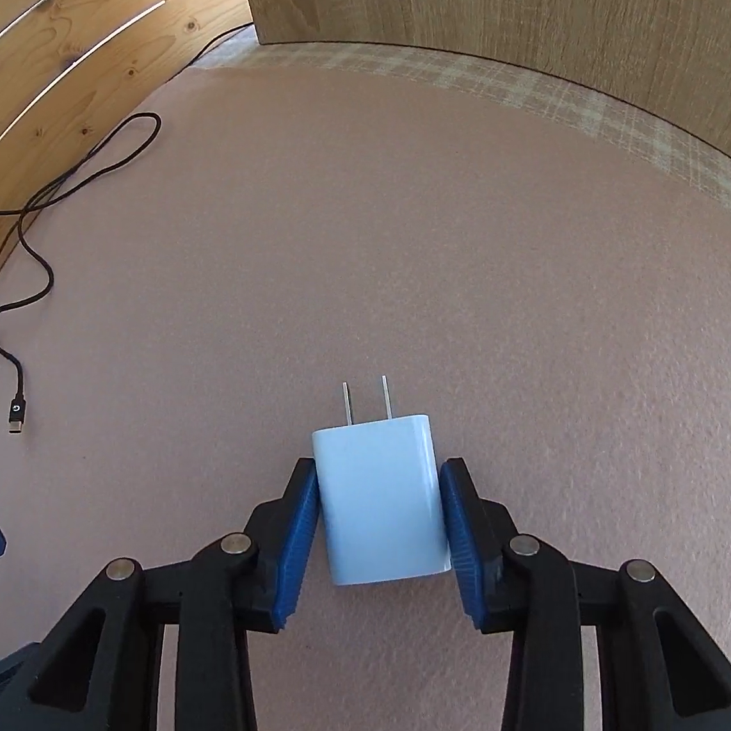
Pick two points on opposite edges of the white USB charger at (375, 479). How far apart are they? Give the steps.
Actual span: about 3.2 cm
Edges: (320, 488), (436, 471)
Apparent span = sqrt((436 - 320)^2 + (488 - 471)^2) = 117 px
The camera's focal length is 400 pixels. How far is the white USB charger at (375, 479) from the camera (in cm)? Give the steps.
Distance = focal length * actual span / apparent span = 400 * 3.2 / 117 = 10.9 cm
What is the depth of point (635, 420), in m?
0.114
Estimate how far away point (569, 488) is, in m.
0.112
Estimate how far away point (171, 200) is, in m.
0.193
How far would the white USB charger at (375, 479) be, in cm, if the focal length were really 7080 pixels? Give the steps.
Distance = focal length * actual span / apparent span = 7080 * 3.2 / 117 = 193.6 cm
